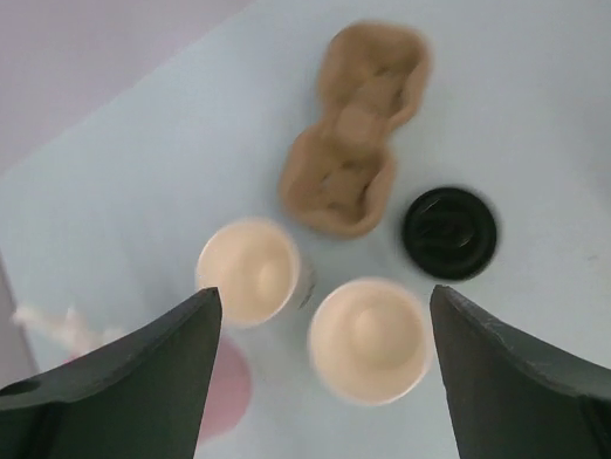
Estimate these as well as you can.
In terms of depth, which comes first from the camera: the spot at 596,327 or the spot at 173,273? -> The spot at 596,327.
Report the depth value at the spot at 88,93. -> 57.0 cm.
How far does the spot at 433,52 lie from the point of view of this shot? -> 48.3 cm.
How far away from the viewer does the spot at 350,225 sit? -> 41.9 cm.
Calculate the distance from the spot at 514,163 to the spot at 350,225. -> 17.5 cm.
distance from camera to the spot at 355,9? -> 52.0 cm.
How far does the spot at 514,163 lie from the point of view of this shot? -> 43.7 cm.
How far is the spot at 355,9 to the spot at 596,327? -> 41.4 cm.
